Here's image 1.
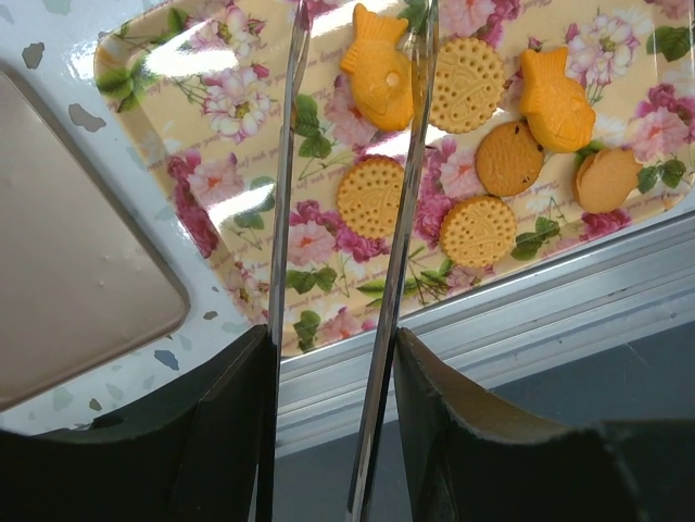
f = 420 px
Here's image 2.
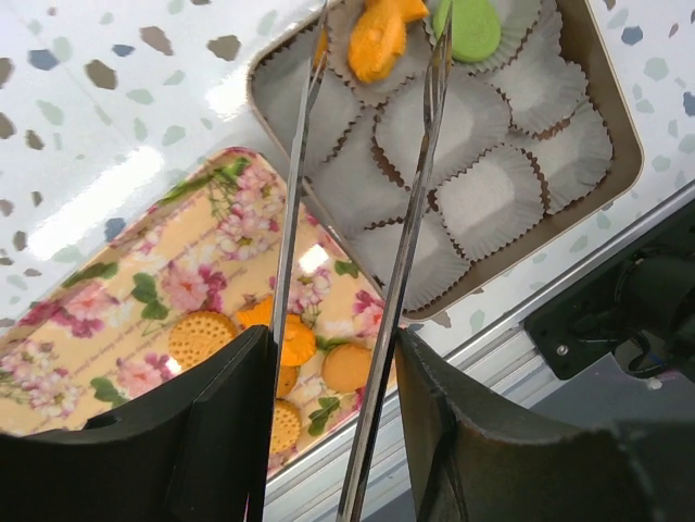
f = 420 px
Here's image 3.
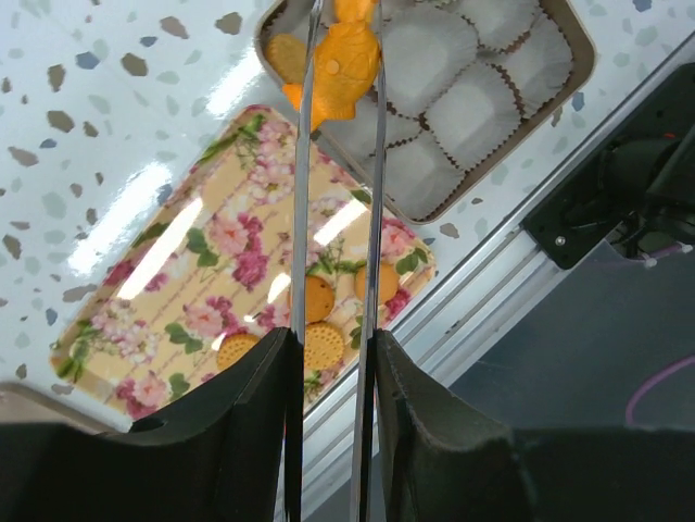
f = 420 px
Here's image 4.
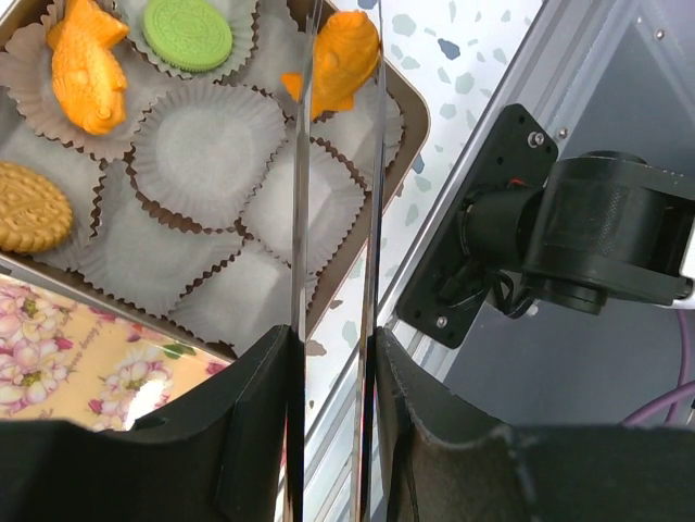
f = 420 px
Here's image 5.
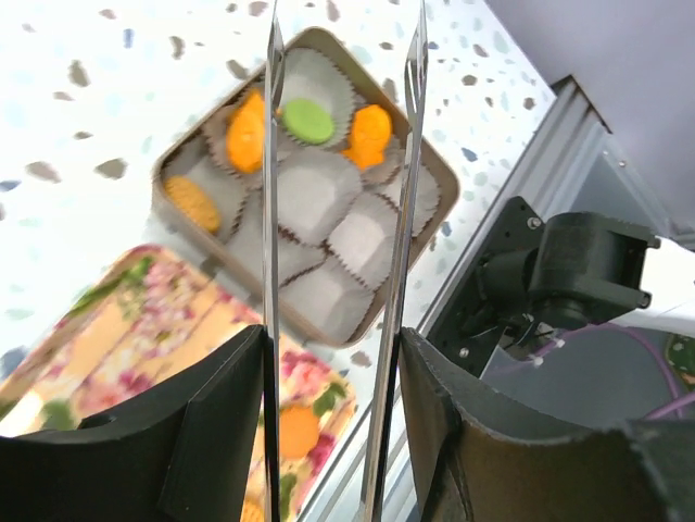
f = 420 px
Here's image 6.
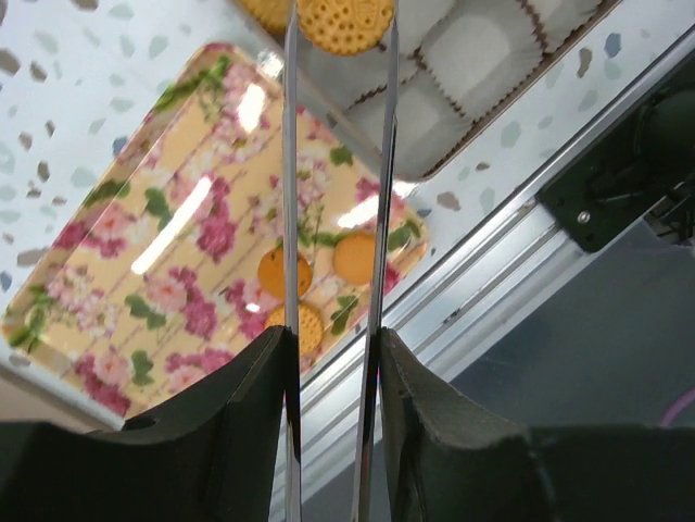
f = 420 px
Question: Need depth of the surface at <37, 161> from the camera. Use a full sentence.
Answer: From the lens, the surface at <37, 161> is about 307 mm away.

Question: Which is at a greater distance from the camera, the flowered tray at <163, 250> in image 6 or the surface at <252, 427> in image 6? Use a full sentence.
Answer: For the flowered tray at <163, 250> in image 6 versus the surface at <252, 427> in image 6, the deeper object is the flowered tray at <163, 250> in image 6.

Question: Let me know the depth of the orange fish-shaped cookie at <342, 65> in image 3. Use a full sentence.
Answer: The camera depth at the orange fish-shaped cookie at <342, 65> in image 3 is 191 mm.

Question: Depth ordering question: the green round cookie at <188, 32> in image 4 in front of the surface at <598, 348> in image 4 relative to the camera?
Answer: Yes

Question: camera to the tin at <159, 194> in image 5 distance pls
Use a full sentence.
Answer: Judging by eye, the tin at <159, 194> in image 5 is 259 mm from the camera.

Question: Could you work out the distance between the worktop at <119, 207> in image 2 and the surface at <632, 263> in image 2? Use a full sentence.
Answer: The real-world distance between the worktop at <119, 207> in image 2 and the surface at <632, 263> in image 2 is approximately 379 mm.

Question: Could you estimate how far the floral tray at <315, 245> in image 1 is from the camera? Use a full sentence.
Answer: Judging by eye, the floral tray at <315, 245> in image 1 is 271 mm from the camera.

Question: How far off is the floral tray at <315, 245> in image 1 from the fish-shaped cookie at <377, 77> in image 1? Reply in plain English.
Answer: Straight-line distance, the fish-shaped cookie at <377, 77> in image 1 to the floral tray at <315, 245> in image 1: 106 mm.

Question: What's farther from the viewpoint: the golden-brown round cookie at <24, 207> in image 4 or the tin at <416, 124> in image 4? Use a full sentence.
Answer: Between the golden-brown round cookie at <24, 207> in image 4 and the tin at <416, 124> in image 4, the greater distance from the camera belongs to the tin.

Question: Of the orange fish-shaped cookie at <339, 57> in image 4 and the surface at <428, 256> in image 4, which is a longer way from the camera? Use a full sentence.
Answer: Between the orange fish-shaped cookie at <339, 57> in image 4 and the surface at <428, 256> in image 4, the object deeper in the scene is the surface at <428, 256> in image 4.

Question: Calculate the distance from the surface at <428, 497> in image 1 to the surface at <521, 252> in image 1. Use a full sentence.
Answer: The distance from the surface at <428, 497> in image 1 to the surface at <521, 252> in image 1 is 223 mm.

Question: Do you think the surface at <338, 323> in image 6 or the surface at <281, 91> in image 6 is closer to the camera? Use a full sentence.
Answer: Checking the surface at <338, 323> in image 6 against the surface at <281, 91> in image 6, the one with less depth is the surface at <281, 91> in image 6.

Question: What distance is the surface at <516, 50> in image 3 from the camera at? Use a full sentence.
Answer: The estimated depth of the surface at <516, 50> in image 3 from the camera is 332 mm.

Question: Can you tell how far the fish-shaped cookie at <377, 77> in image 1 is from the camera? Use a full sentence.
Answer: The fish-shaped cookie at <377, 77> in image 1 appears at a camera distance of 215 mm.

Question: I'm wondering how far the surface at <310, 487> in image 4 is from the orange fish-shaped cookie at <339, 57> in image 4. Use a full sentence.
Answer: The orange fish-shaped cookie at <339, 57> in image 4 and the surface at <310, 487> in image 4 are 292 mm apart.

